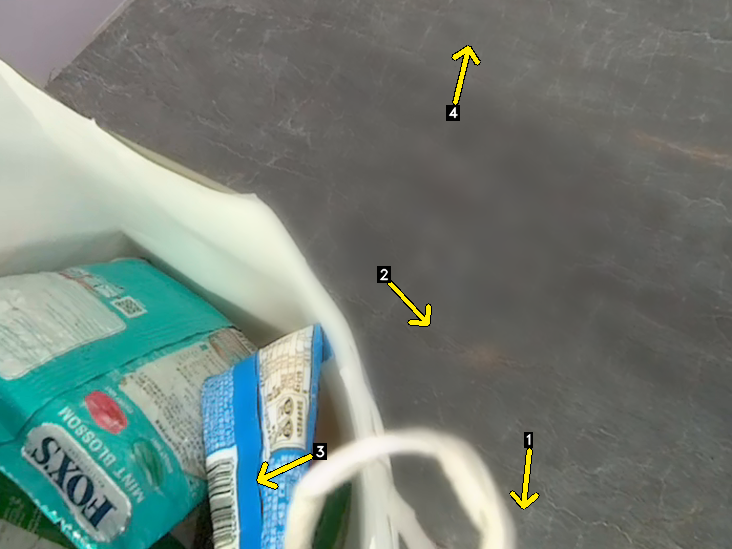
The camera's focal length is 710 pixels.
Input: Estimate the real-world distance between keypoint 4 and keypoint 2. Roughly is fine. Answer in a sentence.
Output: As the crow flies, keypoint 4 to keypoint 2 is 20 centimetres.
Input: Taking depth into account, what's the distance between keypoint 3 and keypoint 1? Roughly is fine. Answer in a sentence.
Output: Measured point to point, keypoint 3 and keypoint 1 are 22 centimetres apart.
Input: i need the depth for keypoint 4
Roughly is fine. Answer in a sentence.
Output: Keypoint 4 has a depth from the camera of 52 centimetres.
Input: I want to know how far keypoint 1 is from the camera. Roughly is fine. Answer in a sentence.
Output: Along the camera's viewing axis, keypoint 1 is 39 centimetres out.
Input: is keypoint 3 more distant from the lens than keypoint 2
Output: No
